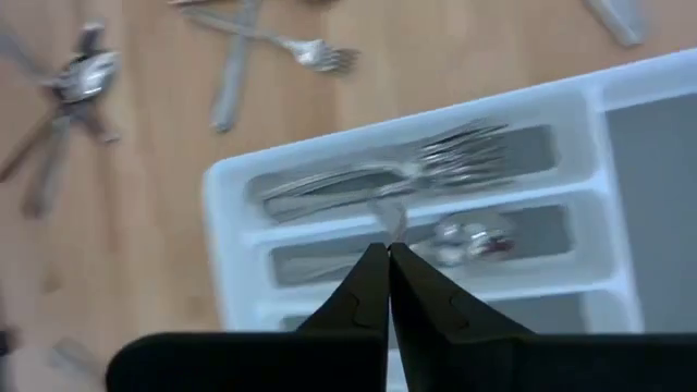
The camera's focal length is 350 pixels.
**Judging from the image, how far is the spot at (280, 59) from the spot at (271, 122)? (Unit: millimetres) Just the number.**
54

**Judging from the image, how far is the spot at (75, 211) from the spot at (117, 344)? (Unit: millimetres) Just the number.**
140

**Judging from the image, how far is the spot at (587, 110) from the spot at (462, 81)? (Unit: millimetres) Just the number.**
88

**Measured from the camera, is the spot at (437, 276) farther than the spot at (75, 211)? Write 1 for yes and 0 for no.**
0

